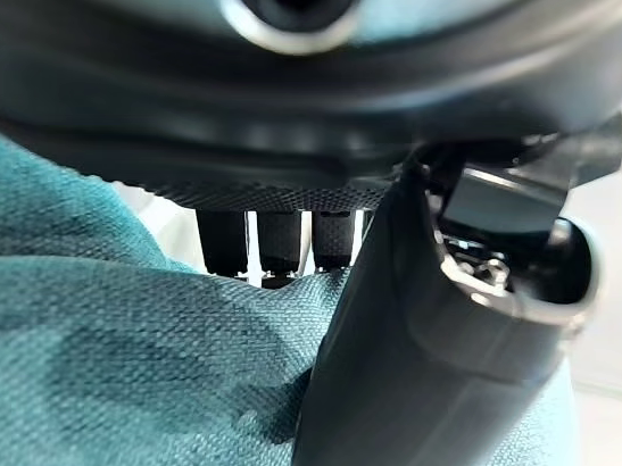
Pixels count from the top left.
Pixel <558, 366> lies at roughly 6.1 cm from the camera.
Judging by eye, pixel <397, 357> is 6.9 cm from the camera.
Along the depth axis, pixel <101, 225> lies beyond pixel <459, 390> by 3.1 cm.
